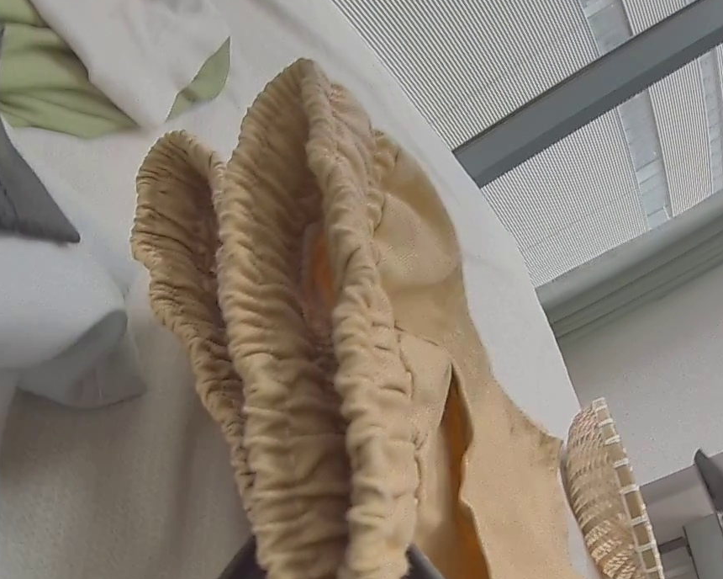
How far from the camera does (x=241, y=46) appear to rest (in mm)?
284

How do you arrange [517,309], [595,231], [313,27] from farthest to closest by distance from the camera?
[595,231] → [517,309] → [313,27]

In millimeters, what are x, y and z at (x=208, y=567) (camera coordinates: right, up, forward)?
(-42, -80, 107)

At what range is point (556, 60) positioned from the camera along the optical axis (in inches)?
48.67

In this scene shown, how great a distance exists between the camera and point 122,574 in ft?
0.28

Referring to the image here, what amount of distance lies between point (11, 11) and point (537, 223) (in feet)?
5.57

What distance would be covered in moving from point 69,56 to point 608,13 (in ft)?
5.00

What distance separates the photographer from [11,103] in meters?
0.11

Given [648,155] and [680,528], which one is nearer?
[648,155]

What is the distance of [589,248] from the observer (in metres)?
1.74

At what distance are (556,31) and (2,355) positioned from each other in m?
1.51

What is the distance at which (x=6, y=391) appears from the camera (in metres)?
0.07

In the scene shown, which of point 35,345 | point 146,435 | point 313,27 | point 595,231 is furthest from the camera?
point 595,231

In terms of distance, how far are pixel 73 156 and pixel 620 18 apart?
1580 millimetres

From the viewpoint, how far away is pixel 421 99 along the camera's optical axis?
4.195 feet

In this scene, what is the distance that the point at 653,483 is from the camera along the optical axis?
1.61 m

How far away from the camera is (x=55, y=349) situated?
0.08 m

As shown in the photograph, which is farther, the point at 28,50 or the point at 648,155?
the point at 648,155

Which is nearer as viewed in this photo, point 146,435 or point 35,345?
point 35,345

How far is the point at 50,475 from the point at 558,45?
1.54m

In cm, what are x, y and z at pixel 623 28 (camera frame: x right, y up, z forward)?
(85.2, 82.5, 116.3)

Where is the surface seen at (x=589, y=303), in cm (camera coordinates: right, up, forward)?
(100.0, -5.8, 180.6)

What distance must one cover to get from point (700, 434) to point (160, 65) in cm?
218.6
